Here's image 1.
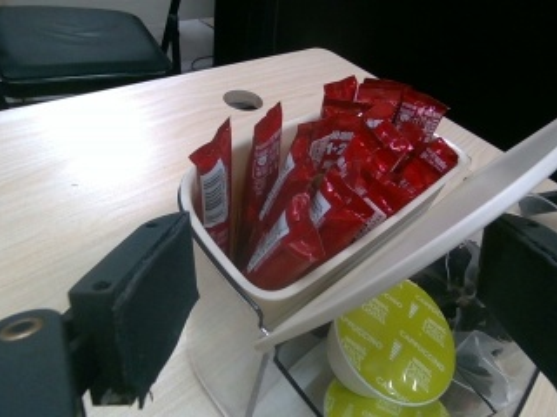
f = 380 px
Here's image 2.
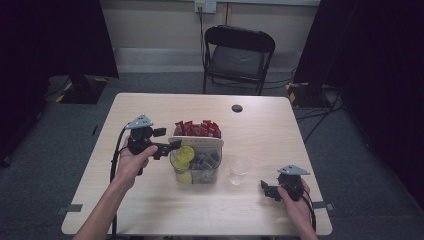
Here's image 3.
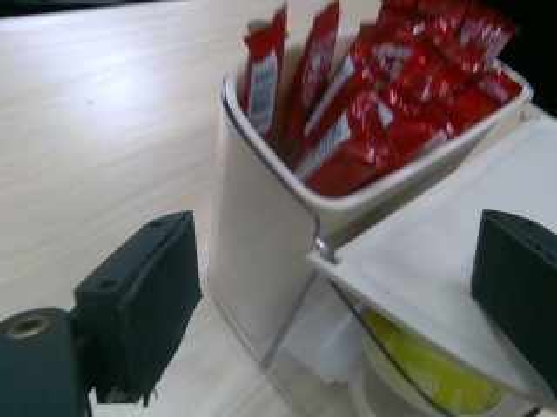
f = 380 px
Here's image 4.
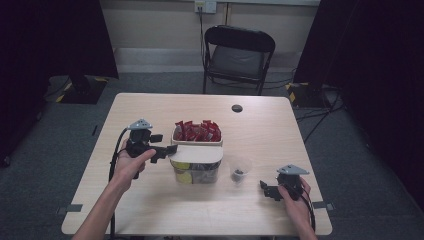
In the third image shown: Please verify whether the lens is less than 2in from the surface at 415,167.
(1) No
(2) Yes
(1) No
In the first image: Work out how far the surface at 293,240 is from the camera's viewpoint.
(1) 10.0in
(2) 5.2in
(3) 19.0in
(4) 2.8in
(2) 5.2in
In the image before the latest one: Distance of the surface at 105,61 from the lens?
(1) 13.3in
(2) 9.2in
(1) 13.3in
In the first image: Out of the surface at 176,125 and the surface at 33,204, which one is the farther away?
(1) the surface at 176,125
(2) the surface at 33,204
(1) the surface at 176,125
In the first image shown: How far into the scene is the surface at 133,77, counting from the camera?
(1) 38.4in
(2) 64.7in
(1) 38.4in
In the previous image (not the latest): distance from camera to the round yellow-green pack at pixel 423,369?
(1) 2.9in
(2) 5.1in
(2) 5.1in
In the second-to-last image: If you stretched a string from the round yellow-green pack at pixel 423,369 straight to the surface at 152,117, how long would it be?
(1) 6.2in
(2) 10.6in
(2) 10.6in
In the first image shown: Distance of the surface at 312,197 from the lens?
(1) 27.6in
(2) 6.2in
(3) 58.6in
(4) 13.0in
(2) 6.2in
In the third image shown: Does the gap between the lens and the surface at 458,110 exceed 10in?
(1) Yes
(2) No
(2) No
